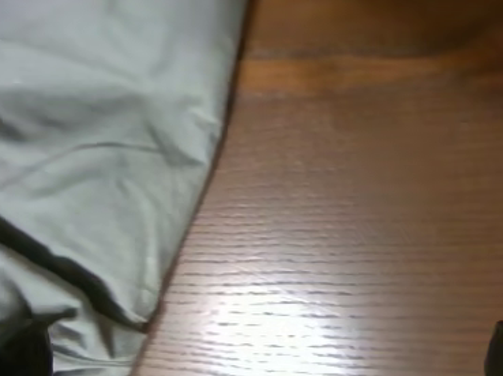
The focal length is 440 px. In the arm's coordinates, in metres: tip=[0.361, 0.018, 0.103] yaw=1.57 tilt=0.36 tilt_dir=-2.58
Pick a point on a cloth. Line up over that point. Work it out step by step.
Cloth: pixel (33, 61)
Going straight down, the gripper lands at: (317, 239)
Error right in the picture ≈ -0.146 m
Error up in the picture ≈ 0.086 m
Picture right, in the arm's axes = (cos(yaw), sin(yaw)) = (cos(1.57), sin(1.57)) = (0.001, 1.000)
Picture up, in the arm's axes = (-sin(yaw), cos(yaw)) = (-1.000, 0.001)
Move = error right × picture right + error up × picture up = -0.146 × (0.001, 1.000) + 0.086 × (-1.000, 0.001) = (-0.086, -0.146) m
Target = tip + move = (0.361, 0.018) + (-0.086, -0.146) = (0.275, -0.128) m
Length of the move = √((-0.086)² + (-0.146)²) = 0.169 m
Lined up already (within 0.02 m)? 0.169 ≥ 0.02, so no
